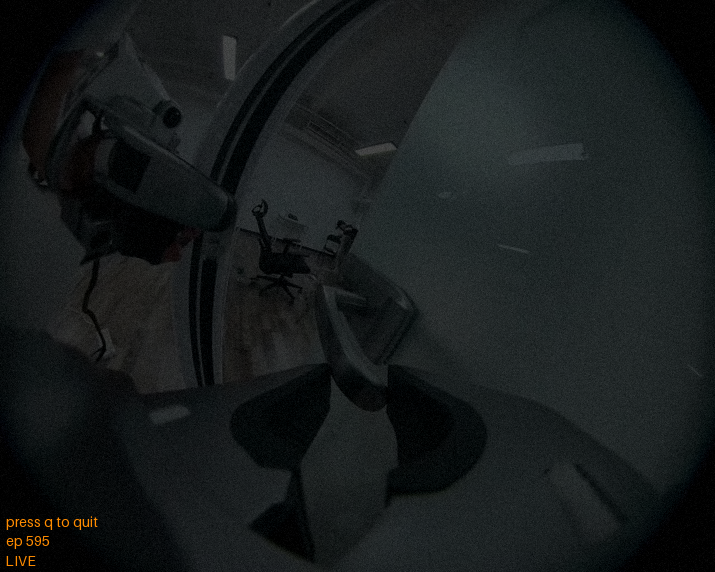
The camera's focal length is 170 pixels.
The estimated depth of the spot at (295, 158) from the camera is 3.4 metres.
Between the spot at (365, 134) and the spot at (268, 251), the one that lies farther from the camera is the spot at (365, 134).
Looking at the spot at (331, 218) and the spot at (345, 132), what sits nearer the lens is the spot at (345, 132).
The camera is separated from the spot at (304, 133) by 3.1 metres.
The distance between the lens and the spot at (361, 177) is 4.3 metres.
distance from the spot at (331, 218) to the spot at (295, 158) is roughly 1.8 metres
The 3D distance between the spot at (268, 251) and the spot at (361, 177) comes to 3.7 metres.
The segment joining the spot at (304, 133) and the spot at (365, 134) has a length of 1.4 metres.
